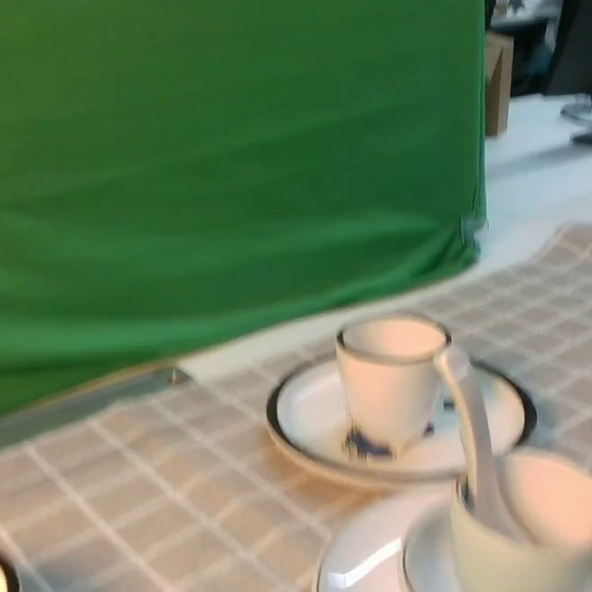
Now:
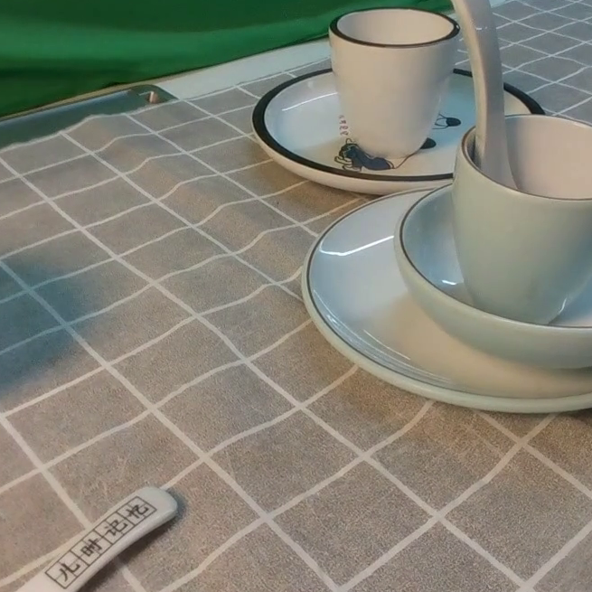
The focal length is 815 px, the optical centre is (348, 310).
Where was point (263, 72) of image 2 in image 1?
[278, 349]
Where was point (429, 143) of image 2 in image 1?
[429, 429]
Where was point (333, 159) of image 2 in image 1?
[340, 447]
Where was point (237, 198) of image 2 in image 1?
[251, 489]
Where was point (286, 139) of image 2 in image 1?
[297, 430]
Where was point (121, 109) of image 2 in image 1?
[146, 391]
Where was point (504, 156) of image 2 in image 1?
[495, 493]
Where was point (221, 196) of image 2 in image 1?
[236, 488]
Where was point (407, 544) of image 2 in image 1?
out of view
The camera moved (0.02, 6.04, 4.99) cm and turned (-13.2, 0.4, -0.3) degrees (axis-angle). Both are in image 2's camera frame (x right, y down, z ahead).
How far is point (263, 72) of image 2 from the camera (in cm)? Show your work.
Match in image 1: (278, 349)
Lens distortion: small
Without the rotation = (278, 349) rotated by (13.2, -0.4, 0.3) degrees = (271, 159)
Disparity in y = 159 - 72 = 87 px
Pixels from centre = 159 - 310 = -151 px
Depth = (focal length × move down - pixels from centre × move ahead) / disparity = (815 × 6.04 - (-151) × 4.99) / 87 = (4922.6 - (-753.49)) / 87 = 5676.09 / 87 = 65.2 cm
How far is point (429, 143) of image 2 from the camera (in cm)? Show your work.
Match in image 1: (429, 429)
Lens distortion: small
Without the rotation = (429, 429) rotated by (13.2, -0.4, 0.3) degrees = (423, 241)
Disparity in y = 241 - 143 = 98 px
Pixels from centre = 241 - 310 = -69 px
Depth = (focal length × move down - pixels from centre × move ahead) / disparity = (815 × 6.04 - (-69) × 4.99) / 98 = (4922.6 - (-344.31)) / 98 = 5266.91 / 98 = 53.7 cm
